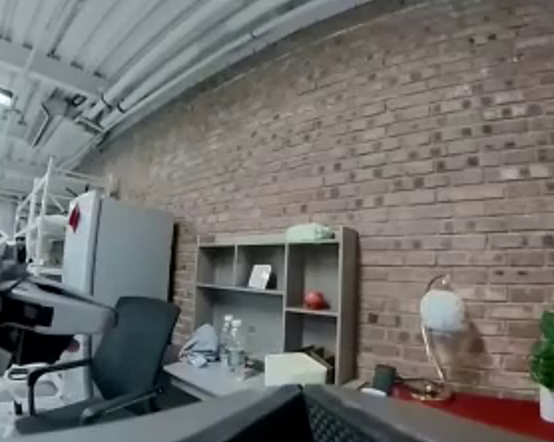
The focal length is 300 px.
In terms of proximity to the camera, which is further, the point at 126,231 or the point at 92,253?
the point at 126,231

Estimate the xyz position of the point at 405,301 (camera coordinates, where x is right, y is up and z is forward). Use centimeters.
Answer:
(48.0, -30.1, 103.5)

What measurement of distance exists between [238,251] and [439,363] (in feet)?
3.296

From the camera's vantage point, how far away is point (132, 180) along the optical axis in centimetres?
271.4

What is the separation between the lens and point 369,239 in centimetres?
117.4

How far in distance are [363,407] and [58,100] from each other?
4.092m

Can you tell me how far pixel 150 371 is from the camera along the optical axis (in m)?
1.111

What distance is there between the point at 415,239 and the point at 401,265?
0.369 feet

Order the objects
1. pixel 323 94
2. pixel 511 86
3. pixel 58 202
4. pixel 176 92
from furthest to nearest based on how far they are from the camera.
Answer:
pixel 58 202
pixel 176 92
pixel 323 94
pixel 511 86

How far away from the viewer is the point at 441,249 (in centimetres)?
98.5

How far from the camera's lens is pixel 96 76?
8.794 feet

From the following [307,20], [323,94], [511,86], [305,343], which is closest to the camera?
[511,86]

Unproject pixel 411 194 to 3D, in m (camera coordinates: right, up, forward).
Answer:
(0.519, 0.109, 1.092)

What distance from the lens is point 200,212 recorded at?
1927 mm

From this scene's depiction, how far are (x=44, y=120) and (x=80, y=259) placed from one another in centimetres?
251.7

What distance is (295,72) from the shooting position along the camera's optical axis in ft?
5.279

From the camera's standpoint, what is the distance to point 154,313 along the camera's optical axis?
129.6 centimetres

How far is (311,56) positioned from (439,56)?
27.74 inches

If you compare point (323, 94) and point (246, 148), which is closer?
point (323, 94)

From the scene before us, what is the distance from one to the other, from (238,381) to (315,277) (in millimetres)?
541

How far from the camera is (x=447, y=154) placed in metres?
1.027

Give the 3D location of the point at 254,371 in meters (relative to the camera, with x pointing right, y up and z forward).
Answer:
(-0.103, -0.624, 1.159)

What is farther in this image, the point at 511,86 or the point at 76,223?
the point at 76,223
